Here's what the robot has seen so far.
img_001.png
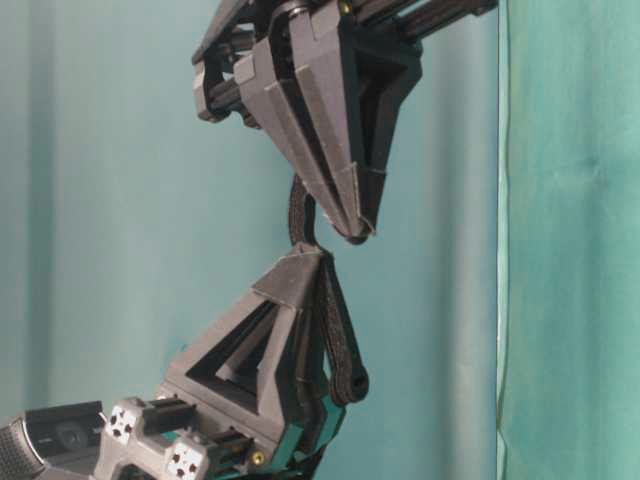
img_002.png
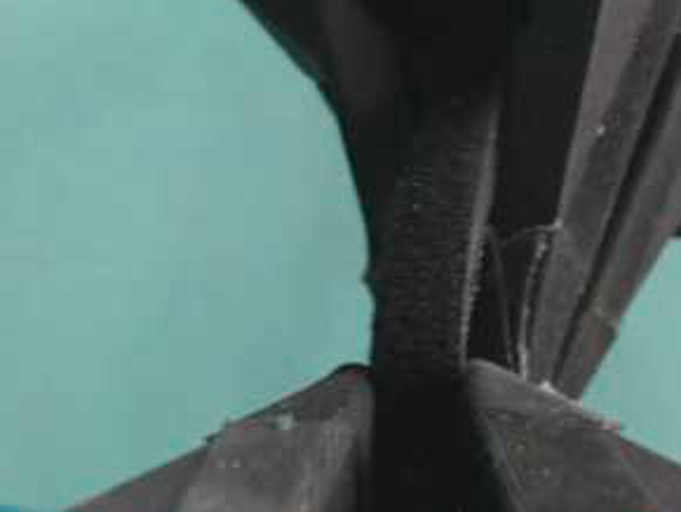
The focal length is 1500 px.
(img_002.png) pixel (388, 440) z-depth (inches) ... 6.1
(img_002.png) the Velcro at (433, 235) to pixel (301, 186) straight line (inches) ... 11.7
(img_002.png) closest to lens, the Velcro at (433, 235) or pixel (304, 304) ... Velcro at (433, 235)
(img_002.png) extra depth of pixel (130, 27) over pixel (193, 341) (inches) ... 2.8
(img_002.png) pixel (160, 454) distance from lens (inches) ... 15.0
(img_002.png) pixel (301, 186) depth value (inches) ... 18.2
